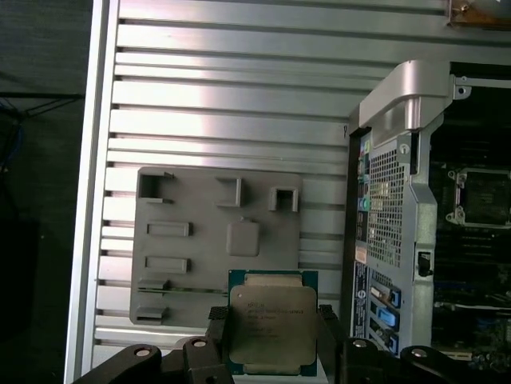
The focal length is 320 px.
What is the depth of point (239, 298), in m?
0.153
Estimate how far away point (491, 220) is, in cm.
40.2
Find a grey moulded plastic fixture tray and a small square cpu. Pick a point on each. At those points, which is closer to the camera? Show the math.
Grey moulded plastic fixture tray: pixel (208, 222), depth: about 41.9 cm
Small square cpu: pixel (272, 303), depth: about 15.3 cm
Comparison: 15.3 < 41.9
Closer: small square cpu
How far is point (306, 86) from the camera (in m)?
0.432
